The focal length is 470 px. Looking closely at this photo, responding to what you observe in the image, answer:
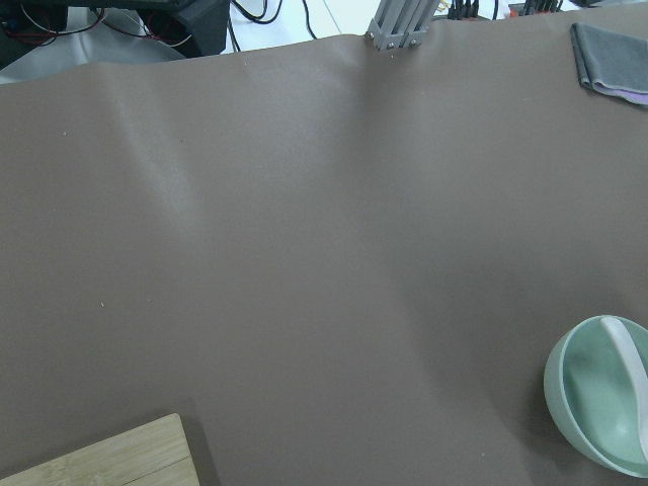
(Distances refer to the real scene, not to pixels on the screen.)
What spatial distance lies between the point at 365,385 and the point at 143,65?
0.39m

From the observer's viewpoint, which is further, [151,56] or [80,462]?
[151,56]

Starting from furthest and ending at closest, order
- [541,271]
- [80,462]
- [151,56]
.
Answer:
[151,56]
[541,271]
[80,462]

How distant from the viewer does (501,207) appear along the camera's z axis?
52.4cm

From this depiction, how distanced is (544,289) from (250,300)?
1.001 ft

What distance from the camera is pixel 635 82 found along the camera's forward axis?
657mm

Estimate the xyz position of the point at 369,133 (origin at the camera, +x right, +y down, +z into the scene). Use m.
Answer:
(0.049, -0.125, 0.522)

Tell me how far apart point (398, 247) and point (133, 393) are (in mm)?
271

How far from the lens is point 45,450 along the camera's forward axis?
336mm

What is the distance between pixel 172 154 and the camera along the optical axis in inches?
17.91

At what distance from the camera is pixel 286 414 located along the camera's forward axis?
384mm

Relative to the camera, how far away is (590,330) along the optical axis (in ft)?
1.42

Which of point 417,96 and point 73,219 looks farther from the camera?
point 417,96

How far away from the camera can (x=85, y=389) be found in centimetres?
35.8

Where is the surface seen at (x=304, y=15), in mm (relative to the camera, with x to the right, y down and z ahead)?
(-32, -364, 745)

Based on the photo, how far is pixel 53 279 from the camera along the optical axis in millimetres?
384

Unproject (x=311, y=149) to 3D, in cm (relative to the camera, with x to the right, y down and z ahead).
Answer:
(-1.4, -10.1, 49.5)

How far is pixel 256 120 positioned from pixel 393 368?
0.930 ft

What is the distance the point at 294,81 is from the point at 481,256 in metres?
0.28

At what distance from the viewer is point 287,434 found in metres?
0.38

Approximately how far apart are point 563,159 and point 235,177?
39.9cm

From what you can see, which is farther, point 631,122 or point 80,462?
point 631,122

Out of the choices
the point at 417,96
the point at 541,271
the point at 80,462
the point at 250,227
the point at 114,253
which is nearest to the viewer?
the point at 80,462
